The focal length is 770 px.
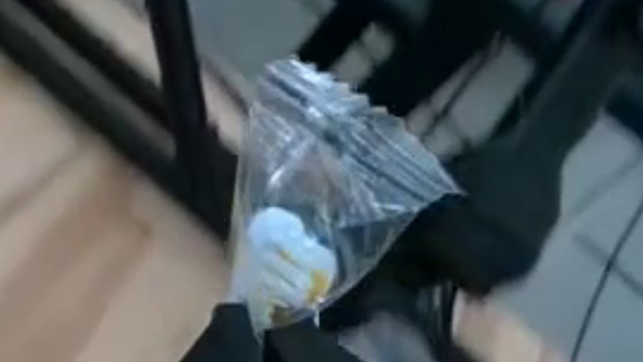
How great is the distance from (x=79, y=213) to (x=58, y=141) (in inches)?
2.35

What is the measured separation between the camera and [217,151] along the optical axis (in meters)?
0.524

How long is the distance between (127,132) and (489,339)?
343 millimetres

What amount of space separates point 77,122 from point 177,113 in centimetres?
8.1

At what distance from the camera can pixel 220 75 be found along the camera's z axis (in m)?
0.656

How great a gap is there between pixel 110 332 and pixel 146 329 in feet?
0.081

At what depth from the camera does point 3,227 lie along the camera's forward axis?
0.435 metres

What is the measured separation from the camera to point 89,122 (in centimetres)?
53.0

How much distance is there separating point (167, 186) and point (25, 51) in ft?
0.458

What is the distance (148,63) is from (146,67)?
1.0cm

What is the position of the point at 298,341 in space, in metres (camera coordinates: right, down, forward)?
(-0.003, 0.019, 0.092)

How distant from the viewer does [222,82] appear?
0.651 m

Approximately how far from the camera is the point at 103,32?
0.583 meters

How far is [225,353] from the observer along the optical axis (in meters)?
0.086

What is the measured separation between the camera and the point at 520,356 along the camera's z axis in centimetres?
67.9

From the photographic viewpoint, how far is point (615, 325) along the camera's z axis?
283.6cm

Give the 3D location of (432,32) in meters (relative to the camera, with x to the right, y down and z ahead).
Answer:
(0.113, -0.158, 0.866)

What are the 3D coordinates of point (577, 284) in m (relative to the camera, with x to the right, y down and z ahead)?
(0.864, 0.362, 2.858)
